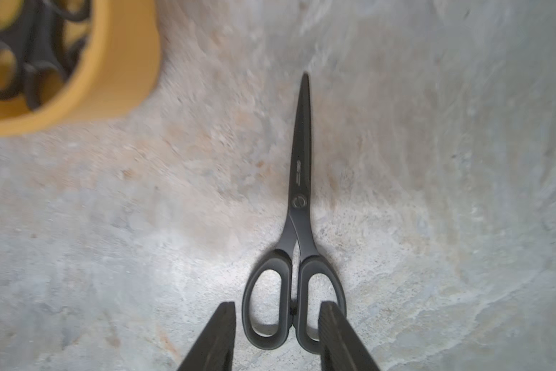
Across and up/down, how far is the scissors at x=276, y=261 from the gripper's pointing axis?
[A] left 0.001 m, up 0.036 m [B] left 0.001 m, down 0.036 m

[B]

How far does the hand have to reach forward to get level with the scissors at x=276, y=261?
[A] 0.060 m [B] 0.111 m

[A]

